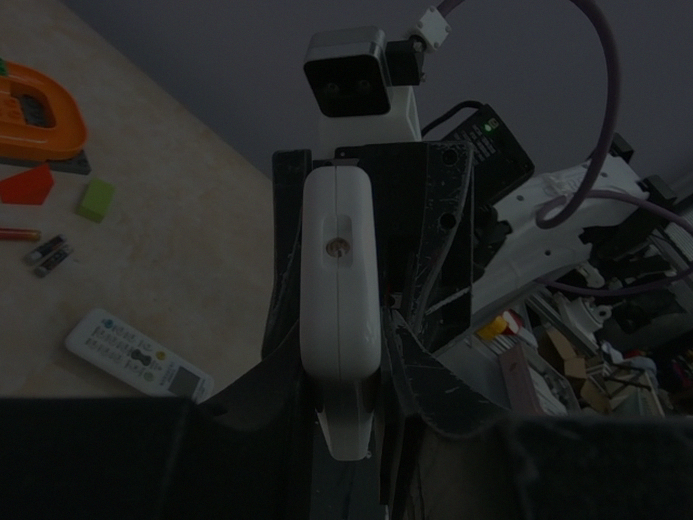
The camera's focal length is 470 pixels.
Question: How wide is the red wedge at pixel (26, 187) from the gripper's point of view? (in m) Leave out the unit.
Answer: 0.032

